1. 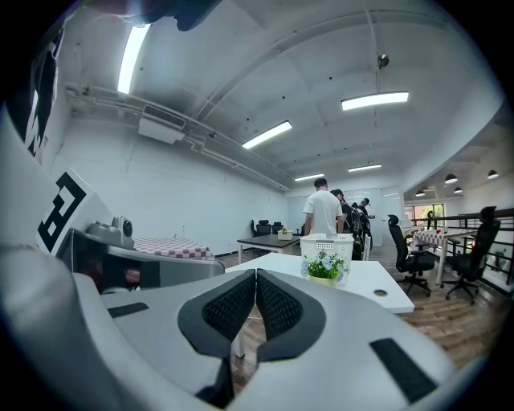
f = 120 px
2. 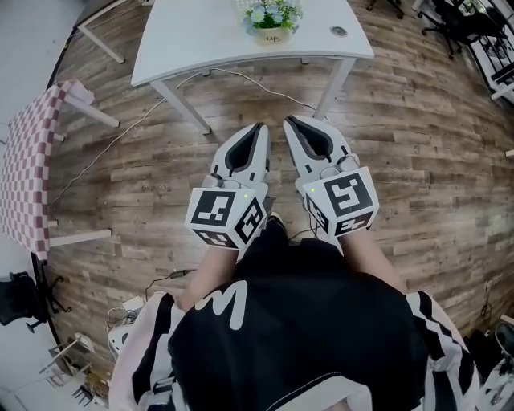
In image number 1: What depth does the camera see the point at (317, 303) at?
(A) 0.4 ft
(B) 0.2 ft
(B) 0.2 ft
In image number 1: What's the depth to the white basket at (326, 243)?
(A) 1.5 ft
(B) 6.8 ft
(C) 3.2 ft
(A) 1.5 ft
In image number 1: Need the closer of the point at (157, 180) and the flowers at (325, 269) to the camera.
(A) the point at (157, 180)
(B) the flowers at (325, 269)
(B) the flowers at (325, 269)
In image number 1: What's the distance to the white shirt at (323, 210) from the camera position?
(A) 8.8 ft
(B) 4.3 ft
(B) 4.3 ft
